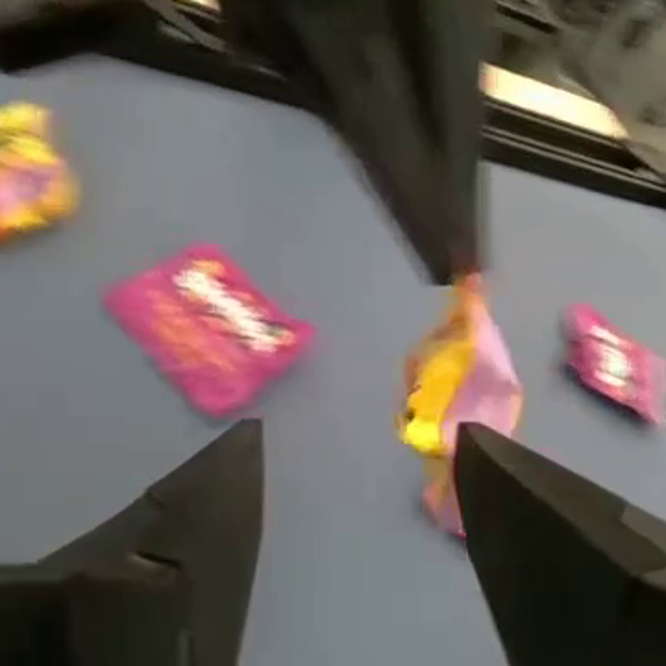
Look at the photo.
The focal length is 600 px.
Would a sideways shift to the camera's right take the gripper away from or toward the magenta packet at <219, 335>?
away from
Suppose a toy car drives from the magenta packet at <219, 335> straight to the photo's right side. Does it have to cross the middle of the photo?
yes
